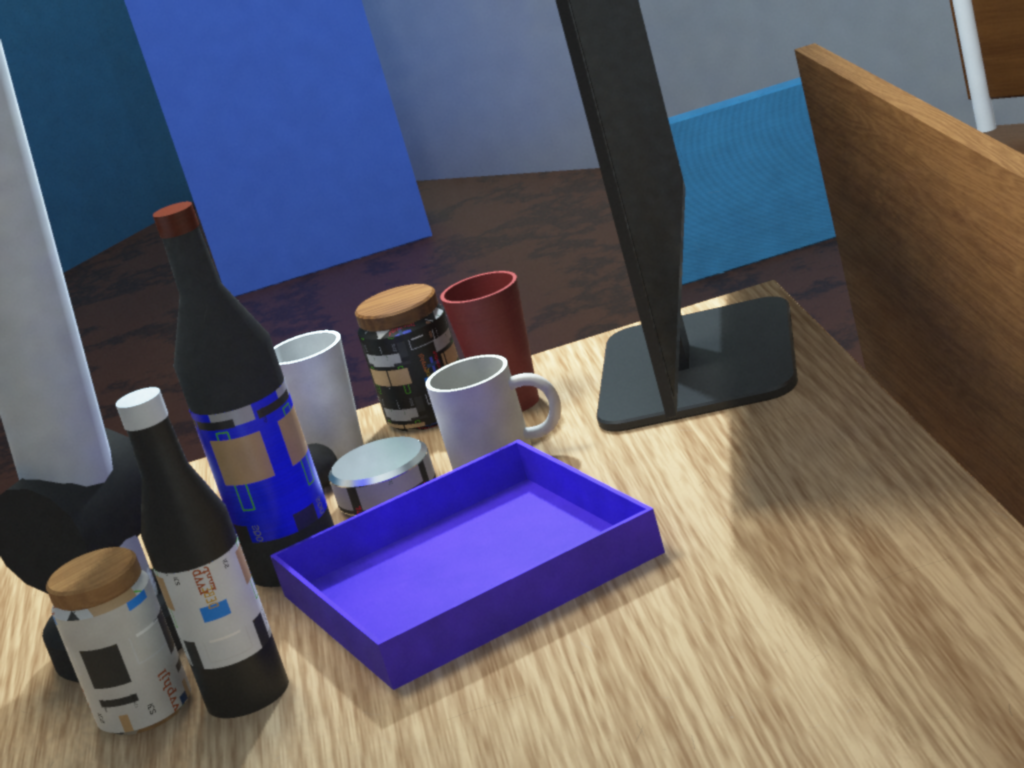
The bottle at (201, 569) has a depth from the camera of one hundred twenty-eight centimetres.
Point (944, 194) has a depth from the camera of one hundred forty-six centimetres.
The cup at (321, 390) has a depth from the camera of one hundred sixty-seven centimetres.
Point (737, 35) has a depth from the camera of four hundred sixty-one centimetres.
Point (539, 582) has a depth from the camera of one hundred thirty-three centimetres.
